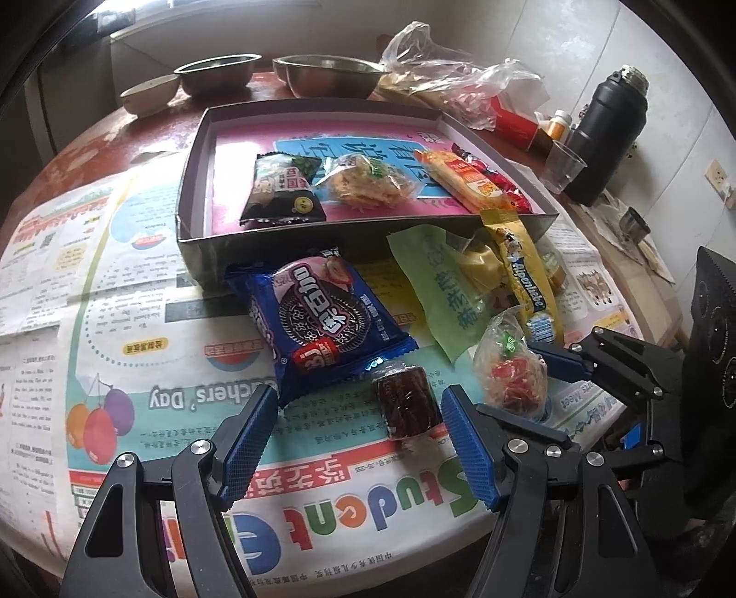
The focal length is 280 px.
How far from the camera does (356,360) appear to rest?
0.419ft

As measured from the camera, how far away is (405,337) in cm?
13.7

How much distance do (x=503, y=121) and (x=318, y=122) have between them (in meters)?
0.377

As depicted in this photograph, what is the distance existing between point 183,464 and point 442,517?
115 millimetres

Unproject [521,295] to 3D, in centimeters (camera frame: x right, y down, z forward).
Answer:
(10.2, -1.3, 16.1)

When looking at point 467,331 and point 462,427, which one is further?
point 467,331

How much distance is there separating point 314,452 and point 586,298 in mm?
280

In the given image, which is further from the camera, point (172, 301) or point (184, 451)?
point (172, 301)

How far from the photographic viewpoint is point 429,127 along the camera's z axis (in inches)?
12.76

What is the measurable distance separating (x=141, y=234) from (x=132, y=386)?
4.58 inches

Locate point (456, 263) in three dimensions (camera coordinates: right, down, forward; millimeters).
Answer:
(58, -32, 168)

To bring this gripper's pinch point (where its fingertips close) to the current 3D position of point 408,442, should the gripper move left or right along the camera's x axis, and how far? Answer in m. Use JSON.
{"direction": "right", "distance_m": 0.023}

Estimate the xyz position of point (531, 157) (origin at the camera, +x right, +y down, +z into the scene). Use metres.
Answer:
(0.330, -0.309, 0.418)

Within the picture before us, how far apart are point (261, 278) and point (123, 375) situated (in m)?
0.096

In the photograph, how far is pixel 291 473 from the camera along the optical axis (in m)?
0.109

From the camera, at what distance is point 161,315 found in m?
0.131

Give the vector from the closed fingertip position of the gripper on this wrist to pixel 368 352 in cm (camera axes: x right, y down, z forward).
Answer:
(0.3, -1.8, -0.2)

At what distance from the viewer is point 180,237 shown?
0.113 meters

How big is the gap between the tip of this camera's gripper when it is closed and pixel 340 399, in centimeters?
1.2

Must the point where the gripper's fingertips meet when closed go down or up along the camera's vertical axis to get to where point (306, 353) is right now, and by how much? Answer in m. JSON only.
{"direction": "up", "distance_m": 0.019}

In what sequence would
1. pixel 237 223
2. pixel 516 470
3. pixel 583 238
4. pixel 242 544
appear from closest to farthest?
1. pixel 516 470
2. pixel 242 544
3. pixel 237 223
4. pixel 583 238

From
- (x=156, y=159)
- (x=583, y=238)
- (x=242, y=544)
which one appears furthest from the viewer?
(x=583, y=238)

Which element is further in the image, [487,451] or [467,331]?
[467,331]

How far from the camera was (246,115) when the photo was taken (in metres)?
0.234

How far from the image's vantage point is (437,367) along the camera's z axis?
0.495ft

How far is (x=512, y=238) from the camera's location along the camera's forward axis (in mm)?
161

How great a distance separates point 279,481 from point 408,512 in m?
0.060
